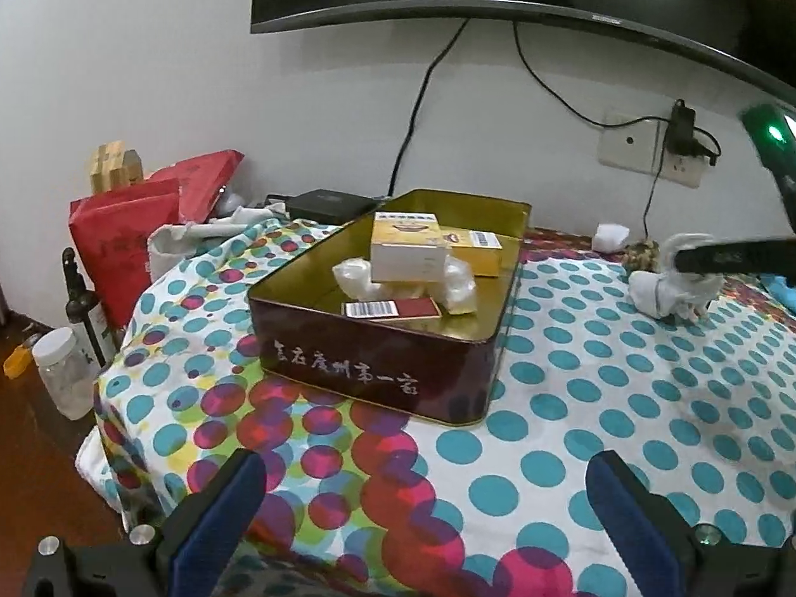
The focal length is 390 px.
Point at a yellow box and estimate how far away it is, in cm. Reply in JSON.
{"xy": [408, 247], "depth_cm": 25.5}
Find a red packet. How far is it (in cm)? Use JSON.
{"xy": [109, 224], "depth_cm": 36.3}
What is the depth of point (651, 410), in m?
0.228
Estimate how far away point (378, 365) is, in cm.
21.0
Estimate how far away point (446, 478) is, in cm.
18.4
